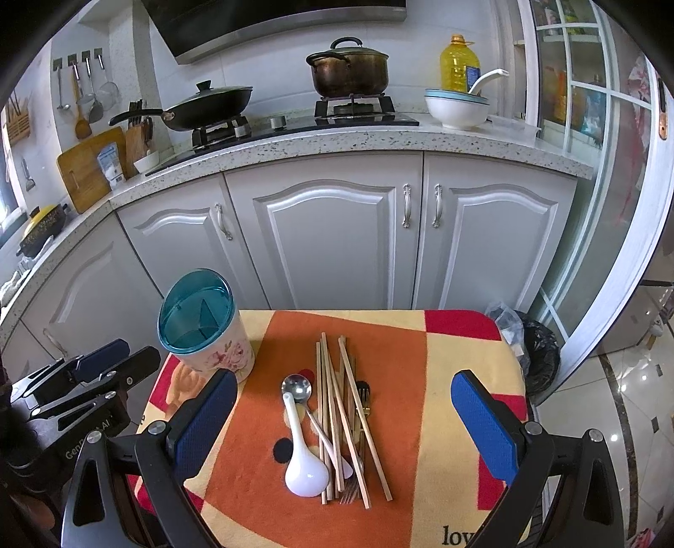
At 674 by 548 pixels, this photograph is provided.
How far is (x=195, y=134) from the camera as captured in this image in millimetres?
674

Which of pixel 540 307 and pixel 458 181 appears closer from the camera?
pixel 458 181

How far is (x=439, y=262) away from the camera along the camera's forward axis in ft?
2.103

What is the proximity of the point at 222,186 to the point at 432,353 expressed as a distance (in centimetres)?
56.5

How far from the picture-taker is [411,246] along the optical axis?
0.617 m

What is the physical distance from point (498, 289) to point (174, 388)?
0.851m

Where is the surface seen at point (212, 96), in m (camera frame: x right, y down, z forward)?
(-0.358, -0.571, 0.499)

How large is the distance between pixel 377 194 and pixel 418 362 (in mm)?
364

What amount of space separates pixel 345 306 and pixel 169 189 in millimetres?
610

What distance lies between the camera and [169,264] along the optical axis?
2.344 feet

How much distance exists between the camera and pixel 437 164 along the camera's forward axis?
0.462 meters

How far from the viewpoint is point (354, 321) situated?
1.388 feet

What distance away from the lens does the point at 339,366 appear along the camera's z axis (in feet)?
1.186

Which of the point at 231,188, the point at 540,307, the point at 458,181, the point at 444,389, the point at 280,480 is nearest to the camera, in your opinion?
the point at 280,480

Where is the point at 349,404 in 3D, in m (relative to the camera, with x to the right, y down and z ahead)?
(0.012, 0.135, 0.315)

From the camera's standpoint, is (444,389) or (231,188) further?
(231,188)

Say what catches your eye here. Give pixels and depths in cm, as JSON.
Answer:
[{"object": "white ceramic spoon", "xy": [301, 459], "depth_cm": 26.4}, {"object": "teal-rimmed holder", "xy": [202, 325], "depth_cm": 32.3}, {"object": "small table", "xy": [458, 337], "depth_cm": 37.5}, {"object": "metal spoon", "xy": [297, 388], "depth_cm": 33.1}, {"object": "fork", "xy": [363, 394], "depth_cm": 32.7}]

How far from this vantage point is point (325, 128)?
0.477m
